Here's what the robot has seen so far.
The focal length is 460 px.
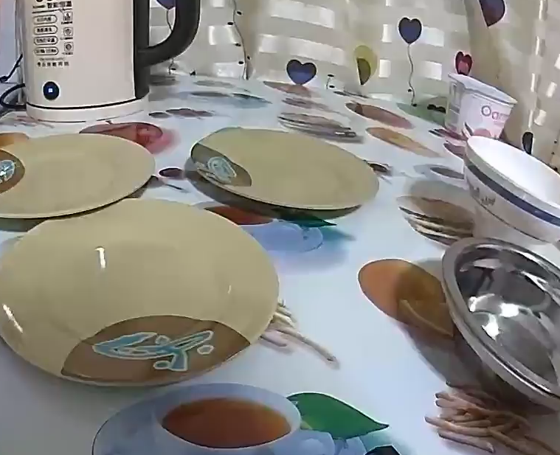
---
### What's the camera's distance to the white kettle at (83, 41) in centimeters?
~40.9 centimeters

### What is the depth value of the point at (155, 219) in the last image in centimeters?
~27.1 centimeters

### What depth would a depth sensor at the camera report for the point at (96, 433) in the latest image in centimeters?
~15.4 centimeters

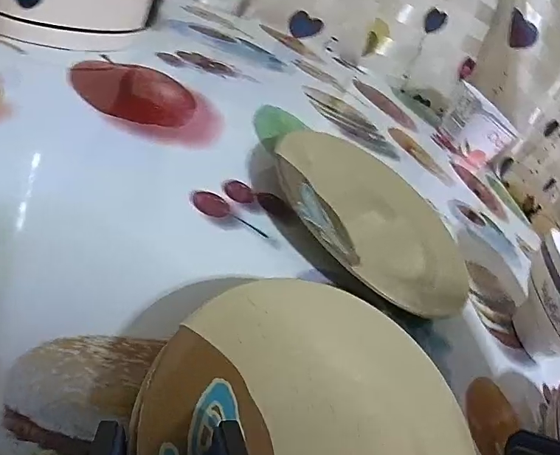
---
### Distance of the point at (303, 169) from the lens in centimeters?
~27.3 centimeters

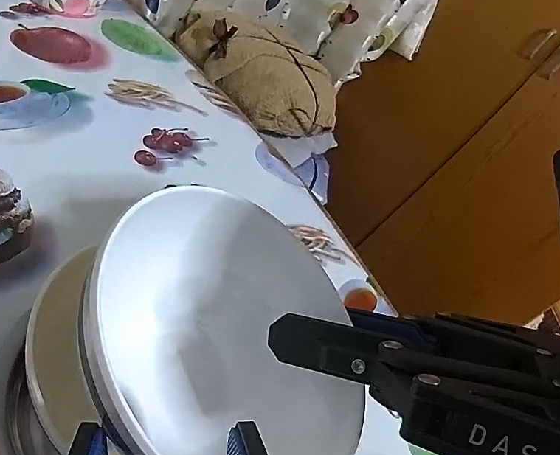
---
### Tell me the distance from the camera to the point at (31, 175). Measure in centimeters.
~26.4 centimeters

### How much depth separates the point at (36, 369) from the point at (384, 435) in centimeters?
~17.9 centimeters

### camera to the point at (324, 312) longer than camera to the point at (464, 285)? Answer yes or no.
no

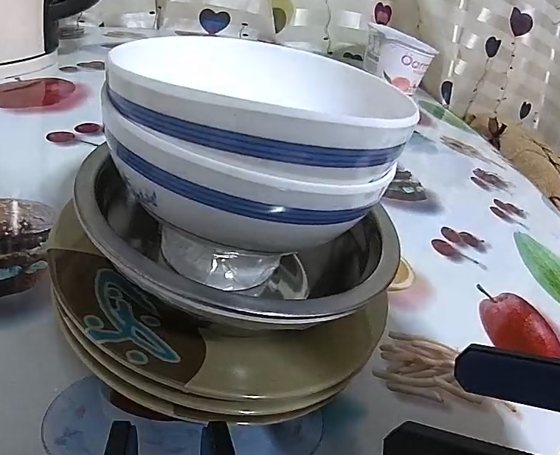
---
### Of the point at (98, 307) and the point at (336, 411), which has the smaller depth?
the point at (98, 307)

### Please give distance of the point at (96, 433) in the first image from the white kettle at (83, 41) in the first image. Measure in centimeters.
~39.6 centimeters

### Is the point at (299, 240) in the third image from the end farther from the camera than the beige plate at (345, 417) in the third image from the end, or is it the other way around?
the point at (299, 240) in the third image from the end

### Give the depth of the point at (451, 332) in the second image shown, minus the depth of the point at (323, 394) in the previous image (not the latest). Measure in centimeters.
9.7 centimeters

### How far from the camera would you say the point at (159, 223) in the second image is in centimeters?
~19.5 centimeters

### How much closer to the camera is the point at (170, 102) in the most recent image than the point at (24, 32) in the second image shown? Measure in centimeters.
13.8 centimeters

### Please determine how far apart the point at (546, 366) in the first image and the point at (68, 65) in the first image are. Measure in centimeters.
~48.6 centimeters

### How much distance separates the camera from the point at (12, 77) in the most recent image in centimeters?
~38.4 centimeters

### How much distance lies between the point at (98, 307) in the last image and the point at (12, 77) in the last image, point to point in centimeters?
~35.9 centimeters

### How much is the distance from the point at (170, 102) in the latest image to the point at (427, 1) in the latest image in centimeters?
~71.5 centimeters

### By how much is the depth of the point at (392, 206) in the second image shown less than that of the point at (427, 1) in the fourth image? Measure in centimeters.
35.4 centimeters

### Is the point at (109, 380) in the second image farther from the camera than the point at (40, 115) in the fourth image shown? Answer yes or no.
no

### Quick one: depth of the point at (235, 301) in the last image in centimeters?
~12.8 centimeters

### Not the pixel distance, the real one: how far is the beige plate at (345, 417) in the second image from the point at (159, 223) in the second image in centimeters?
~11.3 centimeters

